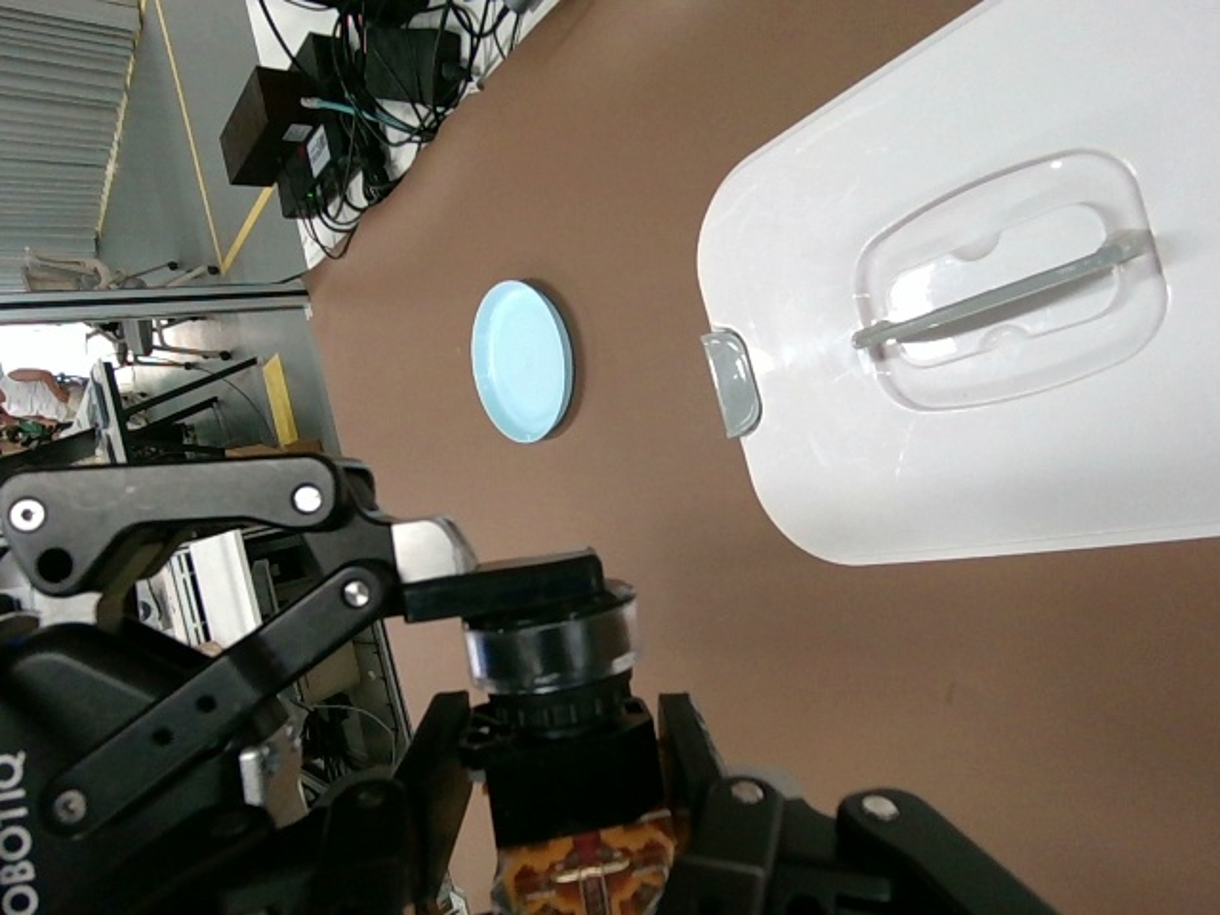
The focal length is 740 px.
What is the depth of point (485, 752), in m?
0.139
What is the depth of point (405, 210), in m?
1.012
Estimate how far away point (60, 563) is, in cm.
13.4
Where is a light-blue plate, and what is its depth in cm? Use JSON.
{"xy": [519, 342], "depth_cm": 84.5}
